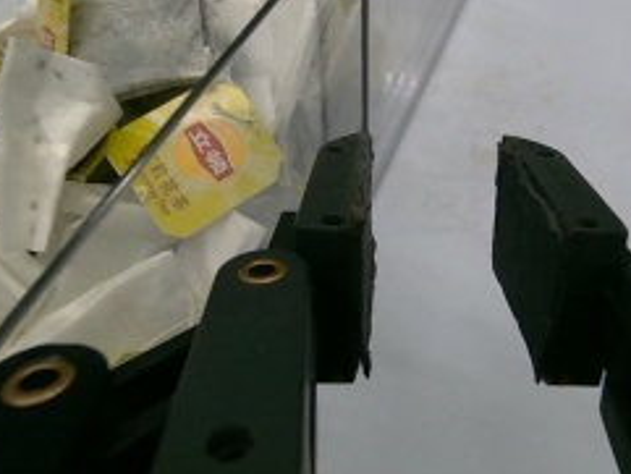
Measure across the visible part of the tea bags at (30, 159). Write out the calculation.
True size ≈ 3.6 cm
Endpoints: (0, 229), (74, 58)
Apparent size = √((74 - 0)² + (229 - 58)²) = 186 px
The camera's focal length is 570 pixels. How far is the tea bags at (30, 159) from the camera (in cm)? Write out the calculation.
Distance = focal length · true size / apparent size = 570 · 3.6 / 186 = 11.0 cm
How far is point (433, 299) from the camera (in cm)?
18.3
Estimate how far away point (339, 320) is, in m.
0.079
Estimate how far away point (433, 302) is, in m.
0.183
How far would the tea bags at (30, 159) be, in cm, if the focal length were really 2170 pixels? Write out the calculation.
Distance = focal length · true size / apparent size = 2170 · 3.6 / 186 = 42.0 cm
